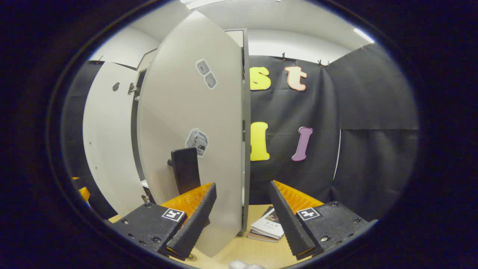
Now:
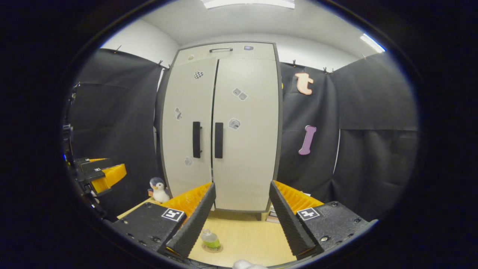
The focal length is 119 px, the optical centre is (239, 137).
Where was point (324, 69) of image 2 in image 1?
[318, 62]
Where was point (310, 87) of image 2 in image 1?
[303, 82]
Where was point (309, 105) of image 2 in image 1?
[302, 103]
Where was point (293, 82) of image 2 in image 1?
[283, 76]
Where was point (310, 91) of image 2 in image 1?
[303, 86]
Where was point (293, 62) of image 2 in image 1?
[282, 55]
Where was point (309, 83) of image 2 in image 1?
[302, 77]
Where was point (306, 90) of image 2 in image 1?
[298, 86]
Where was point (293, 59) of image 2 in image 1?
[282, 52]
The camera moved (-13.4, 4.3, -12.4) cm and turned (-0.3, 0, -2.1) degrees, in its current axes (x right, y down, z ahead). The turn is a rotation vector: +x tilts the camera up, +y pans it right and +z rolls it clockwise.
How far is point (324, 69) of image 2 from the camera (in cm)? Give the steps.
Same point in image 1: (318, 62)
Lens distortion: too large to triangulate
Depth by eye ≈ 86.8 cm
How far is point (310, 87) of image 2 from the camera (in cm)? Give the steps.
Same point in image 1: (303, 82)
Lens distortion: too large to triangulate
Depth by eye ≈ 92.2 cm
